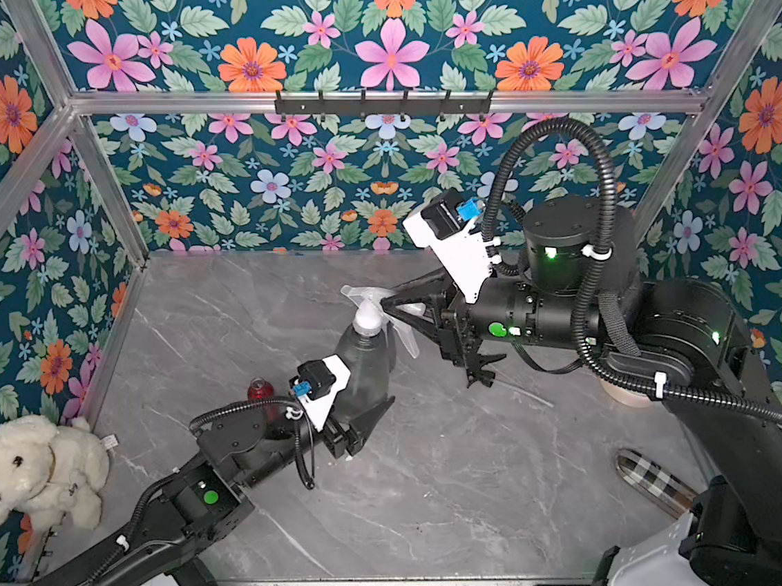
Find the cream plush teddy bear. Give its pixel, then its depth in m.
(34, 471), 0.735 m
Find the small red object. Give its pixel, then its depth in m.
(259, 391), 0.871 m
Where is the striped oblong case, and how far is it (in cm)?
(647, 478), 85.0 cm
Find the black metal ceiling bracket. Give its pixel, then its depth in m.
(320, 105), 0.936 m
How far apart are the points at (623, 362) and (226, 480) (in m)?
0.405
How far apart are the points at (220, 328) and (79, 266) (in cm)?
30.8
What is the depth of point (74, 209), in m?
1.018
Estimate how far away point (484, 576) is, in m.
0.800
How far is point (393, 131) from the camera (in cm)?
102.3
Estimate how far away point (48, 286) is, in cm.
93.2
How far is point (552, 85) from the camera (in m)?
0.946
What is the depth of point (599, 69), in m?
0.919
